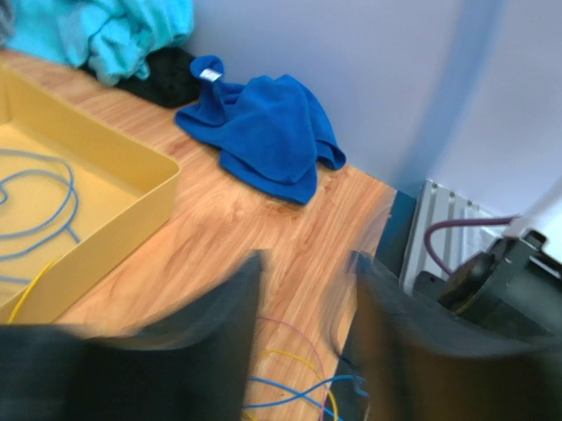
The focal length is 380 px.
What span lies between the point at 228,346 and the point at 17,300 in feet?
0.632

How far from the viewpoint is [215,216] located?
0.386m

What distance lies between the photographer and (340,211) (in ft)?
1.482

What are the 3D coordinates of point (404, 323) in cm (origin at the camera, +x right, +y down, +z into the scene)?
(2.6, 2.4, 7.7)

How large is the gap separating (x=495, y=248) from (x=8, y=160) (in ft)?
1.358

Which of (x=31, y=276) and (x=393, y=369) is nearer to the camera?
(x=393, y=369)

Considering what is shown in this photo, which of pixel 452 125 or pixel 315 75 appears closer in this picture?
pixel 452 125

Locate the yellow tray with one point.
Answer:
[127,206]

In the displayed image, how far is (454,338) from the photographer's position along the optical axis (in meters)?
0.065

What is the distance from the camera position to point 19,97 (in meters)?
0.371

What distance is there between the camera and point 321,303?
0.346 meters

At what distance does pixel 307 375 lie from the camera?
29.1cm

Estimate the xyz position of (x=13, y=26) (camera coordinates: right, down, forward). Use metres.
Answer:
(-0.331, -0.229, 0.498)

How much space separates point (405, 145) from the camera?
1.810 feet

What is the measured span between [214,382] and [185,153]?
39.8 cm

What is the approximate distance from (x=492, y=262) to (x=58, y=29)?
1.847ft

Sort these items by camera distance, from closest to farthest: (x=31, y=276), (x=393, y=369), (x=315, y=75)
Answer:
(x=393, y=369), (x=31, y=276), (x=315, y=75)

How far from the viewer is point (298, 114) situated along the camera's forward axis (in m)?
0.468
